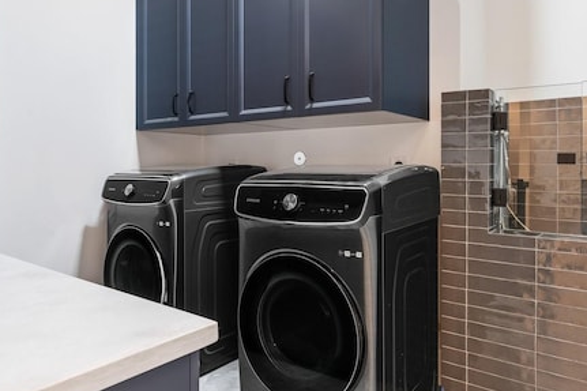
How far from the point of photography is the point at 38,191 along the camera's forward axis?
7.55ft

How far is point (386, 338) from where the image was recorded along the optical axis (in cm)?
147

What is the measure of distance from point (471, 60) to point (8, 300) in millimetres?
1985

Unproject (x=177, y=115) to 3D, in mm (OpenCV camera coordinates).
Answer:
(-664, -470, 2498)

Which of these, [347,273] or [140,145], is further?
[140,145]

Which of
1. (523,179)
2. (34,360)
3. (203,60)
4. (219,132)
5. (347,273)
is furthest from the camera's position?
(219,132)

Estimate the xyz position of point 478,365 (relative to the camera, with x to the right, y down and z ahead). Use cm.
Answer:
(80, 73, 185)

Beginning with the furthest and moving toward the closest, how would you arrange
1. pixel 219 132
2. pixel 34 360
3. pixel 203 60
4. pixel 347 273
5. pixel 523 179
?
pixel 219 132 > pixel 203 60 > pixel 523 179 > pixel 347 273 > pixel 34 360

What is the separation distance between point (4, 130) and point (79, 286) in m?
1.55

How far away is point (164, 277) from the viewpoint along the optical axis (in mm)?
2151

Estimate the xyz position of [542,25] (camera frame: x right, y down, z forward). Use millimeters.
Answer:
(1226, -836, 1996)

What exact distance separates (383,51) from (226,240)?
1.26m

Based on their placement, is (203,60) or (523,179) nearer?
(523,179)

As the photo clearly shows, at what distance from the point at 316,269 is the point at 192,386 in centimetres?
77

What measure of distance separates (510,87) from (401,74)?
635mm

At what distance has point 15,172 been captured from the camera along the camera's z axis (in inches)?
87.1

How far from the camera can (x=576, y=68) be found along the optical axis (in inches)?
76.0

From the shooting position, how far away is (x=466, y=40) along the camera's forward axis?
1921 millimetres

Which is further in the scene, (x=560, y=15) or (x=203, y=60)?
(x=203, y=60)

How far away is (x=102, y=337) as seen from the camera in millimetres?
750

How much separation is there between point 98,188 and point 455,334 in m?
2.06

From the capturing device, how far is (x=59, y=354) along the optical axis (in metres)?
0.69

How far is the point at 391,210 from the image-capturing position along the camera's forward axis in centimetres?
147
